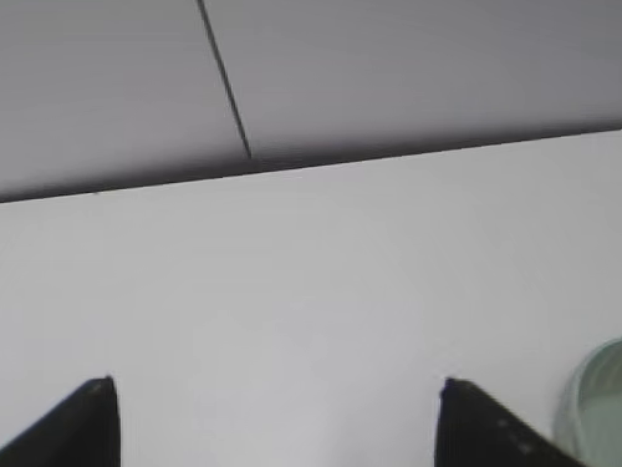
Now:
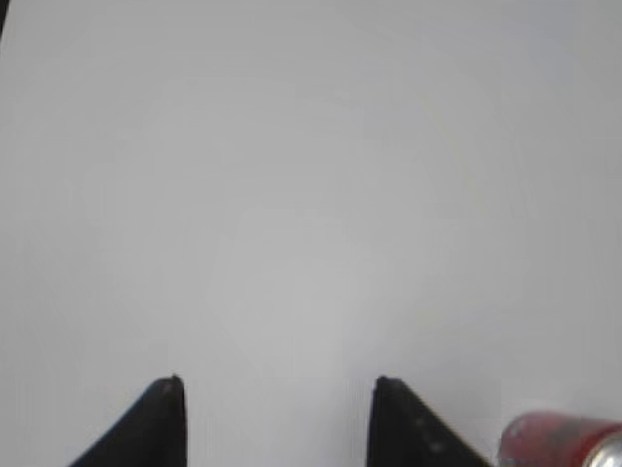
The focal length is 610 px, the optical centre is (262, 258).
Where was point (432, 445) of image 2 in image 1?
on the gripper
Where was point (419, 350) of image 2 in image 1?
out of view
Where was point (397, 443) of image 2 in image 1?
on the gripper
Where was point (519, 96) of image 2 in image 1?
[310, 346]
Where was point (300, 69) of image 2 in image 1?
[90, 333]
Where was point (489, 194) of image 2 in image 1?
[288, 462]
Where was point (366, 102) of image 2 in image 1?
[158, 365]
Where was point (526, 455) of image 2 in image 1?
out of view
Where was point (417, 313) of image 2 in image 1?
out of view
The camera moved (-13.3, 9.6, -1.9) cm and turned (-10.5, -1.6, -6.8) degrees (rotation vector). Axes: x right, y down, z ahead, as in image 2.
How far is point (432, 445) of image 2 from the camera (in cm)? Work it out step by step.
Match in image 1: it moves with the camera, so can't triangulate
Estimated depth: about 9.1 cm
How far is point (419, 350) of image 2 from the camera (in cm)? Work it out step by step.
Match in image 1: out of view, so can't triangulate
Estimated depth: about 38.9 cm
